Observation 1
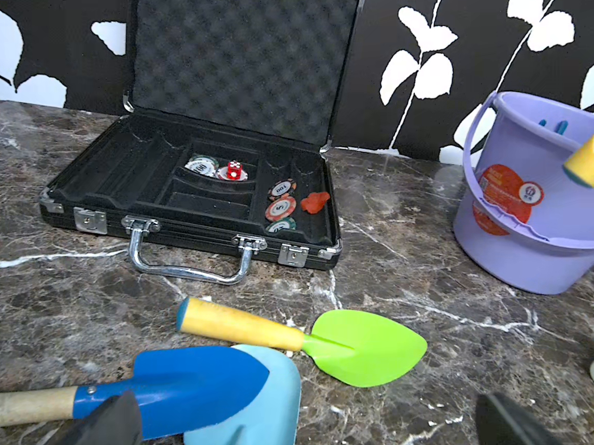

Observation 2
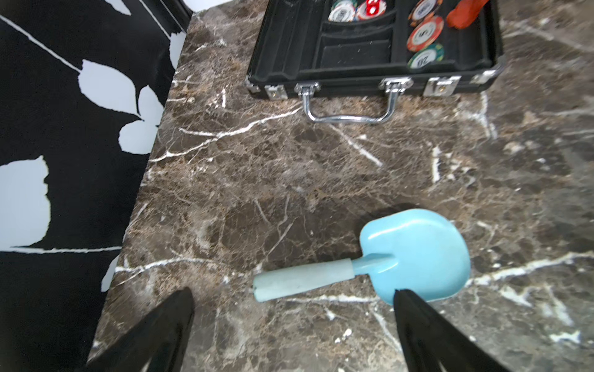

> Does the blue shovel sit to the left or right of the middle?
Right
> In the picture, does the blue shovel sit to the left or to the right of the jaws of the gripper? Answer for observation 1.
Left
